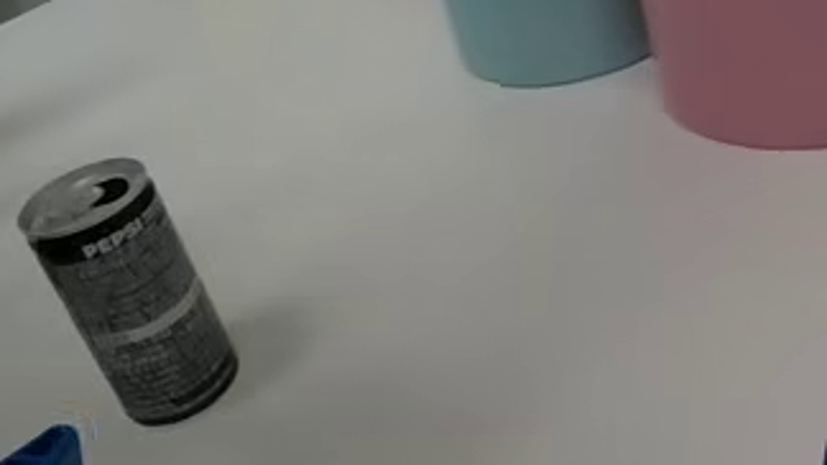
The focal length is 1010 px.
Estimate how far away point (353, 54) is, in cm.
71.9
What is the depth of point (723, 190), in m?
0.467
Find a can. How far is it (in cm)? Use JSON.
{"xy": [108, 246], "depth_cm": 37.3}
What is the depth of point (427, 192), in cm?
53.1
